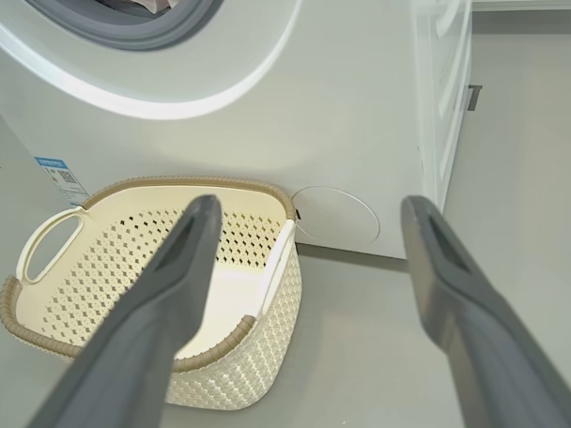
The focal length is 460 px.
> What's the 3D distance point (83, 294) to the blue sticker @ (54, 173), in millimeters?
231 mm.
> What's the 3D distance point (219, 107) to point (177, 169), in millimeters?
128 mm.
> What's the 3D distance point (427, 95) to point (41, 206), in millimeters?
721 mm.
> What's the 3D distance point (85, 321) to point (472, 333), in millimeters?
558 mm.
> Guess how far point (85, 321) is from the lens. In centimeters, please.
55.3 cm.
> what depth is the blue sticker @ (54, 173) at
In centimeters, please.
69.2 cm.
